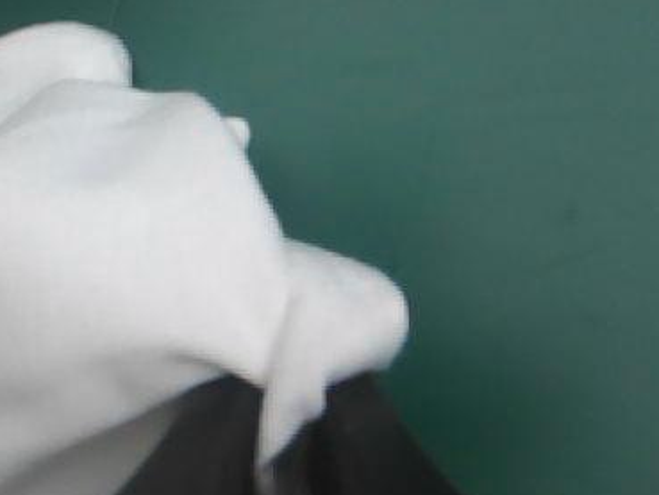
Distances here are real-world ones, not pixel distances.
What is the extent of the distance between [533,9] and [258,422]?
0.117 m

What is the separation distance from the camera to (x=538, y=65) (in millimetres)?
181

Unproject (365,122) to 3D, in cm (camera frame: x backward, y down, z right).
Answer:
(-18.0, -2.6, 0.7)

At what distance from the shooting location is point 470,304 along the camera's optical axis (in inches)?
7.13

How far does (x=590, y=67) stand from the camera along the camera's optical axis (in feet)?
0.594

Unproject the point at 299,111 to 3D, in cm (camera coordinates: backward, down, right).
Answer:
(-18.0, -2.8, -0.6)

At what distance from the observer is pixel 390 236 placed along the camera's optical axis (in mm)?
180

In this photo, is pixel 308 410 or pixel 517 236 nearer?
pixel 308 410

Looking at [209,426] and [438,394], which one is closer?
[209,426]

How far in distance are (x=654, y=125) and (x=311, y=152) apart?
0.069 m

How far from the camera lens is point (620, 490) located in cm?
18.2

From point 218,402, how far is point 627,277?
10.9 cm

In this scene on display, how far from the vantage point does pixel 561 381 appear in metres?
0.182

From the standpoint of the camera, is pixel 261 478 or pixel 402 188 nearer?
pixel 261 478

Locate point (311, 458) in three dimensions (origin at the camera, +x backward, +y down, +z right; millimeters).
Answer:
(-106, 25, -2)

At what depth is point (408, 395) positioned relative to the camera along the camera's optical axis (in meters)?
0.182

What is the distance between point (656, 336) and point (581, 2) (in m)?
0.069

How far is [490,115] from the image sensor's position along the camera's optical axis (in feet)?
0.591

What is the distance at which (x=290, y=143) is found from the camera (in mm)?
180

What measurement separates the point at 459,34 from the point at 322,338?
0.300 feet
